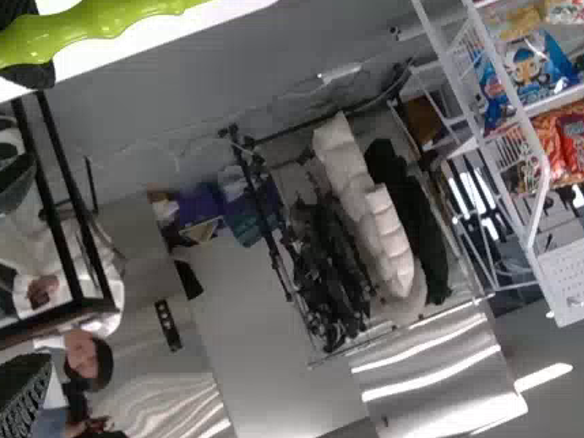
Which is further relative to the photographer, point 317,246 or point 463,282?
point 463,282

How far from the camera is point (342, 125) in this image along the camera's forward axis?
3320mm

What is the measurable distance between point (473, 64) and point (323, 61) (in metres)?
1.682

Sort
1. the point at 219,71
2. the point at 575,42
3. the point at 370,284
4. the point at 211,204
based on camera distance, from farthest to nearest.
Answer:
1. the point at 211,204
2. the point at 370,284
3. the point at 219,71
4. the point at 575,42

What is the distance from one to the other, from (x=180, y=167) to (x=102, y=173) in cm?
55.9

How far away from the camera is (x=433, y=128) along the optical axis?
12.426ft

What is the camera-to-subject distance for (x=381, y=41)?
2991 mm

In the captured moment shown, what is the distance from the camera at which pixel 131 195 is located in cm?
378.4

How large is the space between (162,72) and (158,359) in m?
2.087

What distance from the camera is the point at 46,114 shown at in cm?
209.4

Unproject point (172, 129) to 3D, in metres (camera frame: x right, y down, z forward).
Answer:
(-0.693, -0.515, 3.060)

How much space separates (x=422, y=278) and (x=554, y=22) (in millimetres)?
1978

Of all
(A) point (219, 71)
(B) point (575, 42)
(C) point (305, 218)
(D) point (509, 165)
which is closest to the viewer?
(D) point (509, 165)

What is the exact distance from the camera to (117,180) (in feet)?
11.289

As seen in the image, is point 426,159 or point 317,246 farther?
point 426,159

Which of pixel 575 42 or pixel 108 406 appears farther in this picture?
pixel 108 406

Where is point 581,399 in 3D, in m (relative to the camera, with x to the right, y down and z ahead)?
(2.276, 1.421, 4.280)

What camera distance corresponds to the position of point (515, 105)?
1239 mm

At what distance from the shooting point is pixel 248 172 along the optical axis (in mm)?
3512

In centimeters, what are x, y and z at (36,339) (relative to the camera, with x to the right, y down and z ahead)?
(-77.8, 36.7, 158.2)

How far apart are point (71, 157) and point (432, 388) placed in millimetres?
2750

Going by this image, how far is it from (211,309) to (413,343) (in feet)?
6.032

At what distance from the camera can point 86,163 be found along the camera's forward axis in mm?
2923
